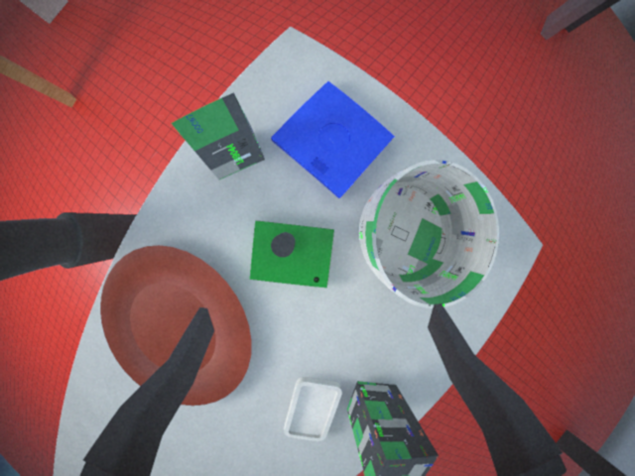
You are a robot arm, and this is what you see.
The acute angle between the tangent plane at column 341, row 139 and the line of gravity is 90°.
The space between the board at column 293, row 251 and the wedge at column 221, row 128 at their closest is 3 in.
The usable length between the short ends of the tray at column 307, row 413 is 4 in.
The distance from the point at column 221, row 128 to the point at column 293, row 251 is 6 in.
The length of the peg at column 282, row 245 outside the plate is 2 in.
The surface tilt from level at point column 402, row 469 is 0°.
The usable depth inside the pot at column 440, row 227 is 4 in.
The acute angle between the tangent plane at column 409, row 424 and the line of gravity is 0°.
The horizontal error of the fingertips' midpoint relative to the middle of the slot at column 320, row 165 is 4 in.
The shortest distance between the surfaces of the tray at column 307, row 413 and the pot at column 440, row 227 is 7 in.
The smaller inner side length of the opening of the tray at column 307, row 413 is 2 in.
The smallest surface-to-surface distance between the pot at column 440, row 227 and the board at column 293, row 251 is 1 in.
